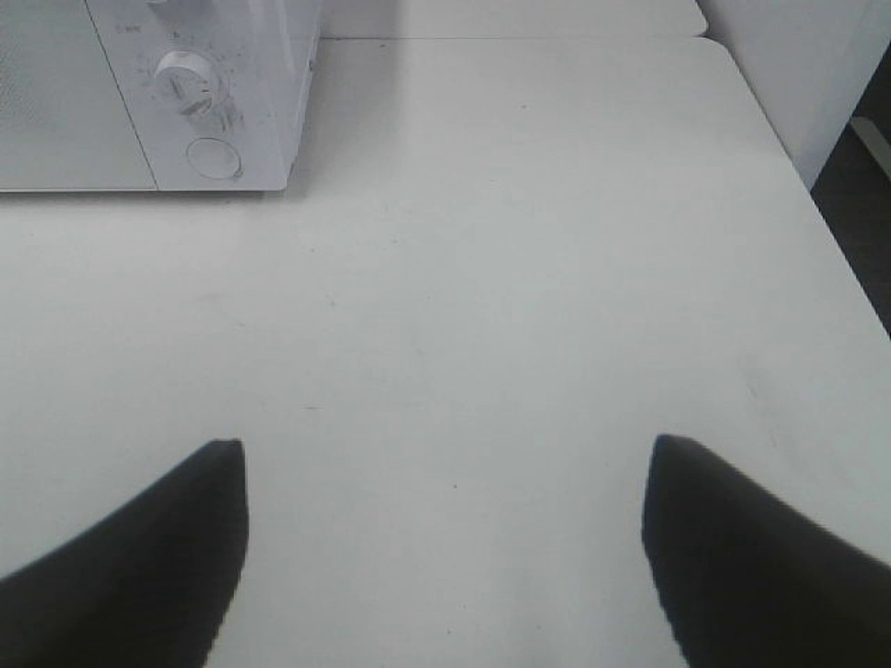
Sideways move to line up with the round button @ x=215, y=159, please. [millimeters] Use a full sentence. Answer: The lateral offset of the round button @ x=215, y=159 from the gripper fingertips is 152 mm left.
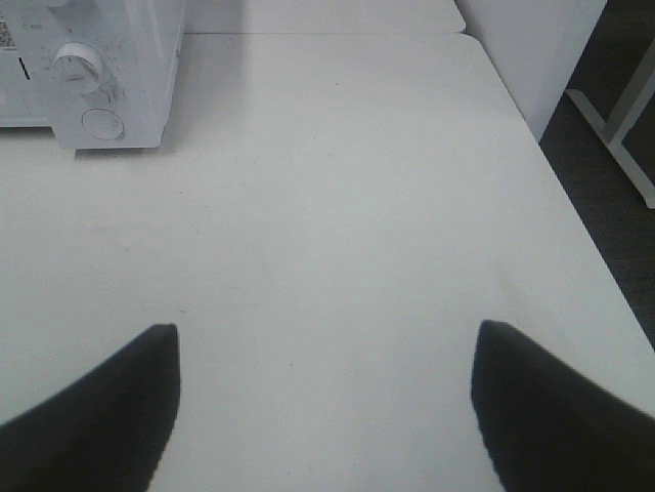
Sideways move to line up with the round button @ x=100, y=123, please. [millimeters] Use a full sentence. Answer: The lateral offset of the round button @ x=100, y=123 from the gripper fingertips is 200 mm left.
